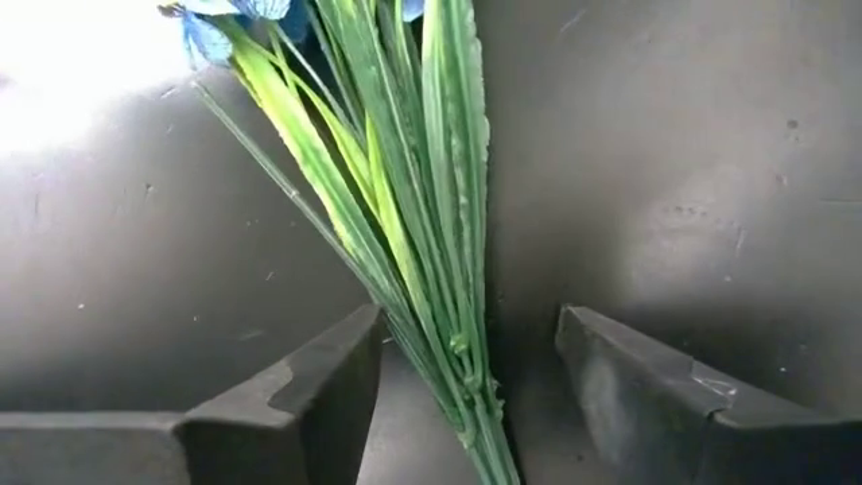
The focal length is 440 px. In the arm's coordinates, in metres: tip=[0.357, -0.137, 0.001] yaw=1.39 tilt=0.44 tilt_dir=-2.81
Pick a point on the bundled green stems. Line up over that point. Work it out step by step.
Bundled green stems: pixel (424, 291)
Spot straight below the gripper: (475, 322)
Gap right in the picture ≈ -0.012 m
Gap up in the picture ≈ 0.008 m
Picture right, in the arm's axes = (cos(yaw), sin(yaw)) = (cos(1.39), sin(1.39)) = (0.180, 0.984)
Picture up, in the arm's axes = (-sin(yaw), cos(yaw)) = (-0.984, 0.180)
Move = gap right * picture right + gap up * picture up = -0.012 * (0.180, 0.984) + 0.008 * (-0.984, 0.180) = (-0.010, -0.010) m
Goal = tip + move = (0.357, -0.137) + (-0.010, -0.010) = (0.347, -0.147) m
Distance to move = sqrt((-0.010)^2 + (-0.010)^2) = 0.014 m
Lined up before moving (within 0.02 m)? 0.014 < 0.02, so yes
